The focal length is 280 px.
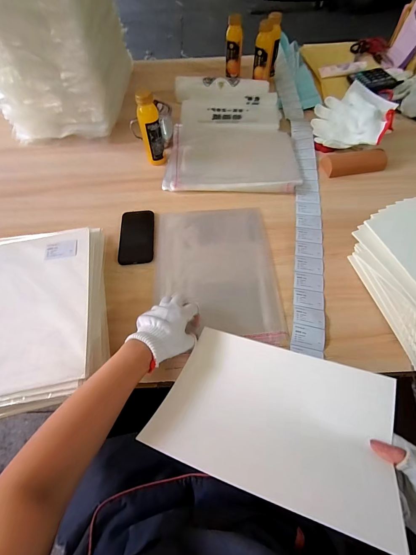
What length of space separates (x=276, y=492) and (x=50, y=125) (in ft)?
3.287

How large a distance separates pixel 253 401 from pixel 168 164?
2.019ft

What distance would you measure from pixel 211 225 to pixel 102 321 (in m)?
0.314

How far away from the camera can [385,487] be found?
315mm

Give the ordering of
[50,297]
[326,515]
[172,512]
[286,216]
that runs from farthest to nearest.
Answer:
[286,216] > [50,297] > [172,512] > [326,515]

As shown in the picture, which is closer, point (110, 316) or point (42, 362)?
point (42, 362)

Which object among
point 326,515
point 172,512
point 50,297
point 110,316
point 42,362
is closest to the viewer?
point 326,515

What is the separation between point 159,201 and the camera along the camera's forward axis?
2.247 feet

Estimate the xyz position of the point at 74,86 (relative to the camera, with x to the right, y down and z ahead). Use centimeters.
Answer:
(-33.9, -48.6, 70.3)

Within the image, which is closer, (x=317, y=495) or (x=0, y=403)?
(x=317, y=495)

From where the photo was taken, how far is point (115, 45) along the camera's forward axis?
815 millimetres

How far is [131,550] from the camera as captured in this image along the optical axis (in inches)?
14.06

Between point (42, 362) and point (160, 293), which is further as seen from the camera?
point (160, 293)

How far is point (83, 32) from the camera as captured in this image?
24.22 inches

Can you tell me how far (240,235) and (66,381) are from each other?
436 mm

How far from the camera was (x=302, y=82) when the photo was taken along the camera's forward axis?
90.9cm

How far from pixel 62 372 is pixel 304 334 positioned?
16.09 inches

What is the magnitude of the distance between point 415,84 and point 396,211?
59.7 centimetres

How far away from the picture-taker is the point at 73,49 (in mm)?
625

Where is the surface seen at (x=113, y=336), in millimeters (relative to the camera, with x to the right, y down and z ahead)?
(-180, 112, 527)

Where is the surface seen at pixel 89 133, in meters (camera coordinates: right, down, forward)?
(-0.346, -0.419, 0.802)

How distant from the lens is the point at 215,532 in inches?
11.89

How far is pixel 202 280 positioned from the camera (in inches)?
22.68
